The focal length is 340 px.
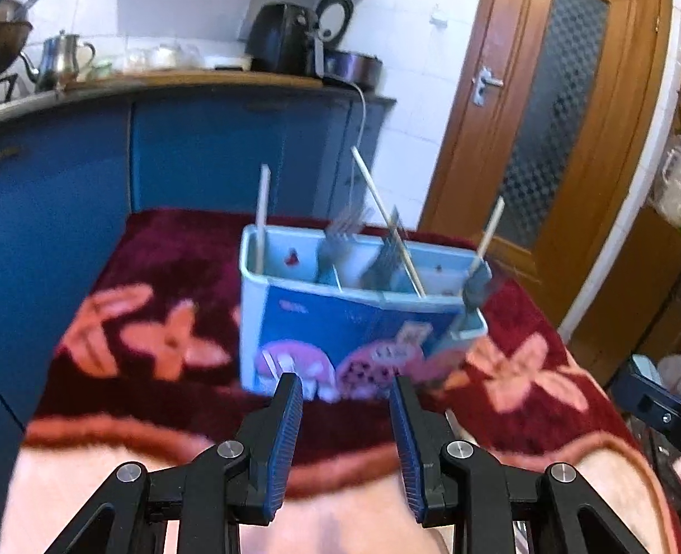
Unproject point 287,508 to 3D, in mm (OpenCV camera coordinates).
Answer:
(-34, 143, 177)

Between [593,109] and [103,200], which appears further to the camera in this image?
[593,109]

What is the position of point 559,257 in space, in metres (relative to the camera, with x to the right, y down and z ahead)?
(0.998, -0.100, 1.345)

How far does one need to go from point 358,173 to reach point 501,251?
29.12 inches

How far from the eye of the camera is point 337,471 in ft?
0.674

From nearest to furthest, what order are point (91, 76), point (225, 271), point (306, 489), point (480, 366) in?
point (306, 489)
point (480, 366)
point (225, 271)
point (91, 76)

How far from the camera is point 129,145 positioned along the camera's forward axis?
47.8 centimetres

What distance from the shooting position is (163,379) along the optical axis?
258 millimetres

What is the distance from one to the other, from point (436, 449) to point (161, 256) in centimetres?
38.8

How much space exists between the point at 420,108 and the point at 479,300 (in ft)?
4.689

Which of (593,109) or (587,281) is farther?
(587,281)

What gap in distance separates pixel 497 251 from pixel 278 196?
1.039 m

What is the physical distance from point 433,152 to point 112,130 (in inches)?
52.07

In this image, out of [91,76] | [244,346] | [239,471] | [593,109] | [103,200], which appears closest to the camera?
[239,471]

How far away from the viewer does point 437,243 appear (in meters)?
0.561

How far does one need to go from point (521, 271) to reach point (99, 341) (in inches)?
63.29

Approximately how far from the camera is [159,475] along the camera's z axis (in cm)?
6.6

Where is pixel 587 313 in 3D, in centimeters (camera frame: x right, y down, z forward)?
(111.2, 15.1, 125.8)

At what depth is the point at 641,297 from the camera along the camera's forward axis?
2.953 feet

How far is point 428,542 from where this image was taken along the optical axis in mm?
167

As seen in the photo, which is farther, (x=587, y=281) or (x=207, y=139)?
(x=587, y=281)

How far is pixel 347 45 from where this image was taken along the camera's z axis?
1.374 meters

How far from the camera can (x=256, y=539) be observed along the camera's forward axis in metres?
0.155
